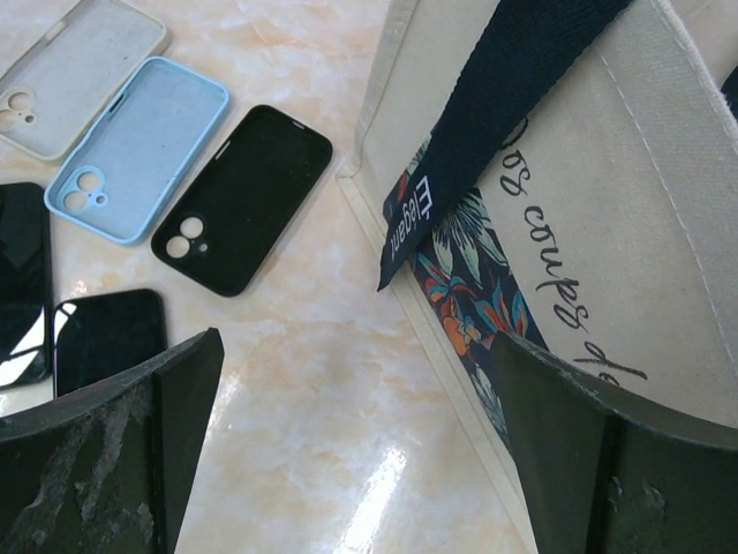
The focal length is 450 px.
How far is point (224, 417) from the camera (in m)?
0.308
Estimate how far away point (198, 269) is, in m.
0.329
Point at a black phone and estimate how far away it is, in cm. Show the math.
Pixel: (108, 334)
Endpoints: (54, 349), (165, 332)
Apparent span = √((165 - 54)² + (349 - 332)²) = 112 px
Actual span ≈ 7.1 cm
Distance = focal length · actual span / apparent span = 450 · 7.1 / 112 = 28.5 cm
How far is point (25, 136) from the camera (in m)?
0.338
